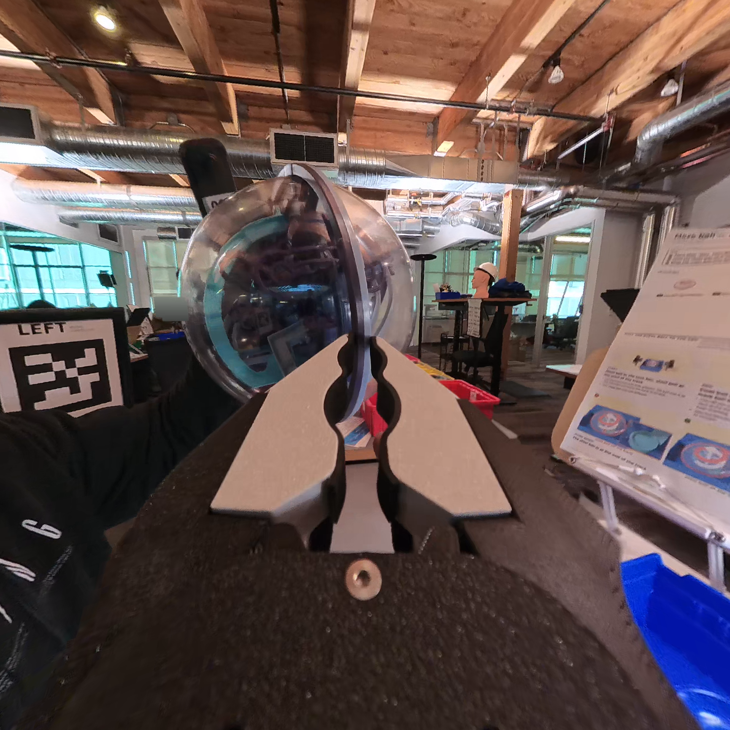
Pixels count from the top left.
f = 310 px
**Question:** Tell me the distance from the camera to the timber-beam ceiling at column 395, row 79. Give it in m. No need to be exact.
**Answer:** That's 3.2 m.

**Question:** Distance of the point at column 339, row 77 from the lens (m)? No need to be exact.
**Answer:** The depth is 3.1 m.

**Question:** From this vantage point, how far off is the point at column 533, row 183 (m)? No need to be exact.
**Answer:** I'd say 3.9 m.

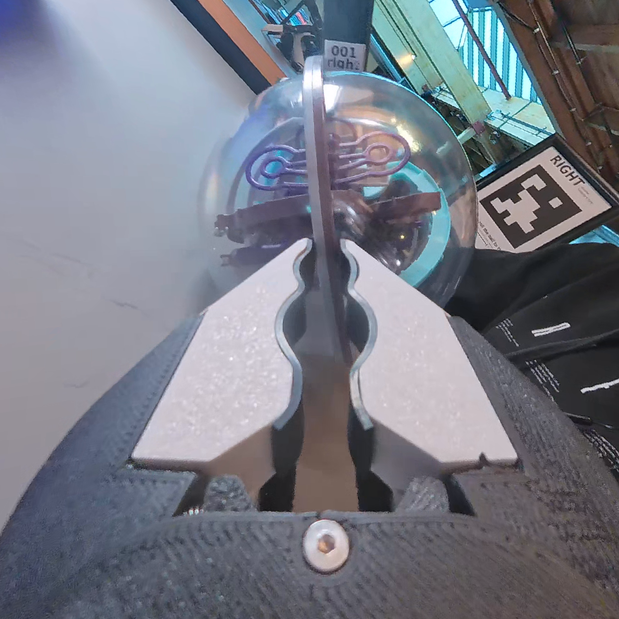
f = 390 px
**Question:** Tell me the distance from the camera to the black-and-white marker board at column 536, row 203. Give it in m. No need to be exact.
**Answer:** That's 0.8 m.

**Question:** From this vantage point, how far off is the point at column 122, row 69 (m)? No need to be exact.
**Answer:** I'd say 0.3 m.

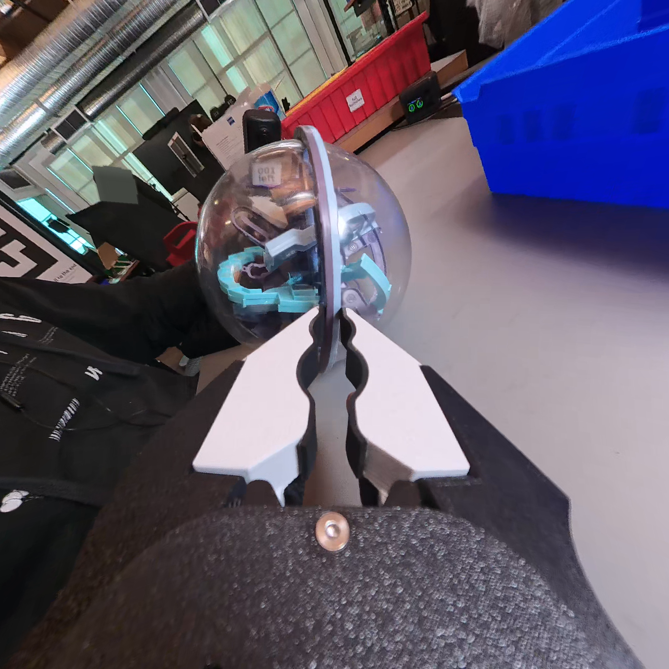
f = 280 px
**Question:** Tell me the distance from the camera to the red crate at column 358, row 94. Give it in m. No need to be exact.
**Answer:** That's 0.7 m.

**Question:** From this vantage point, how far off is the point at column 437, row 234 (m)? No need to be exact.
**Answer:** I'd say 0.3 m.

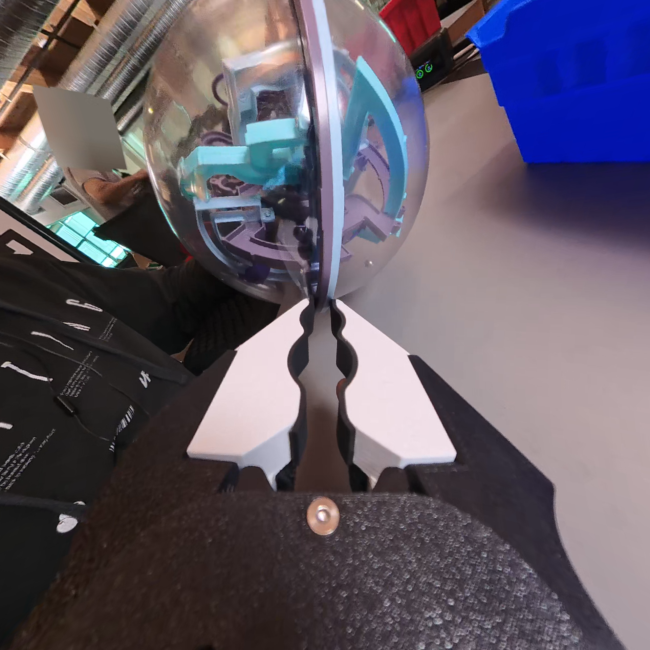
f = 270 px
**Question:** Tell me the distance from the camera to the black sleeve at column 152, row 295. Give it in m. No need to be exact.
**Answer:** That's 0.4 m.

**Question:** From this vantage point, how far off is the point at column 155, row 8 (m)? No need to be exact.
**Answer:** I'd say 3.9 m.

